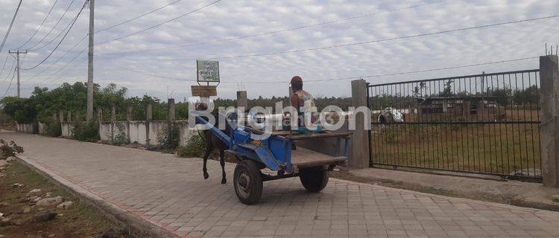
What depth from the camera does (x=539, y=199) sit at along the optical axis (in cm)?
577

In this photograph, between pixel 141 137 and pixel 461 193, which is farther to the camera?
pixel 141 137

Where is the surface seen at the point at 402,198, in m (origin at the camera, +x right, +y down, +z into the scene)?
(1.84, 1.20, 6.24)

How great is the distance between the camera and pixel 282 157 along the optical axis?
5.69 meters

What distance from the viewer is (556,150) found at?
625cm

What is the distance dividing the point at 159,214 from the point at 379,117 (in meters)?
5.00

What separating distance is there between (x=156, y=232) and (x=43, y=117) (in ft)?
126

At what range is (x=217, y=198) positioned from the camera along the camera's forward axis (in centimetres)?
683

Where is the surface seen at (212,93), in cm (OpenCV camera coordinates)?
(-214, -82, 1330)

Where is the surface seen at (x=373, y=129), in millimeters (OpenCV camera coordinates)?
(2020, 217, 9031)

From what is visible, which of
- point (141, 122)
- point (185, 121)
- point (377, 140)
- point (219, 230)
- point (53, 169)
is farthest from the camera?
point (141, 122)

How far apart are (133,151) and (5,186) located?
611cm

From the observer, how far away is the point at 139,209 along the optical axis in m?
6.30

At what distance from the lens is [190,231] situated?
5066 millimetres

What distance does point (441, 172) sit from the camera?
788 centimetres

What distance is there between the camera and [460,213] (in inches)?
212

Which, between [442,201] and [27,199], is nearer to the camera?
[442,201]

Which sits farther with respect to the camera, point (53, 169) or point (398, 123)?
point (53, 169)

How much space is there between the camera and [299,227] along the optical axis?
504cm

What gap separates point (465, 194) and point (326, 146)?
7.73ft

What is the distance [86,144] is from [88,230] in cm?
1731

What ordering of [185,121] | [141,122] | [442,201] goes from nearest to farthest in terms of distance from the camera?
[442,201], [185,121], [141,122]

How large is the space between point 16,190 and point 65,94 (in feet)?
108
